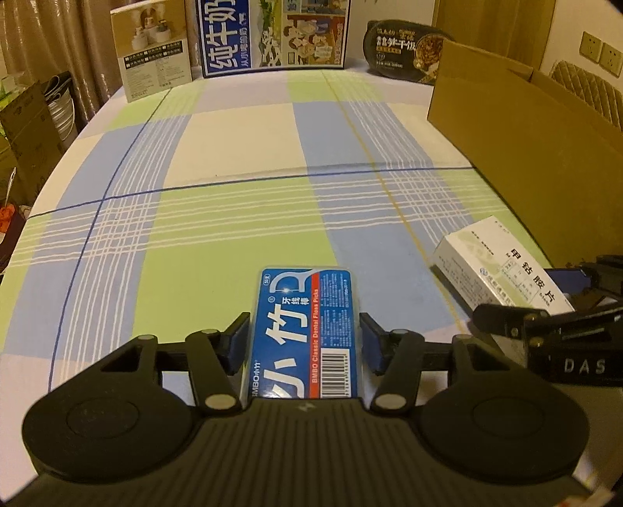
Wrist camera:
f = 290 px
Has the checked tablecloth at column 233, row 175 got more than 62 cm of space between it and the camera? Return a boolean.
False
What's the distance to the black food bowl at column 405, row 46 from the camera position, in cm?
Around 43.9 cm.
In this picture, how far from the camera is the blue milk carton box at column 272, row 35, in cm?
Around 42.0 cm.
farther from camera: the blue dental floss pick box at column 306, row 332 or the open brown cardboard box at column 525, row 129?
The open brown cardboard box.
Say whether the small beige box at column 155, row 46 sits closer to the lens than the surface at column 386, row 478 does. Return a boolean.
False
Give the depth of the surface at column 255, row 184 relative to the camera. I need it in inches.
Around 10.3 in.
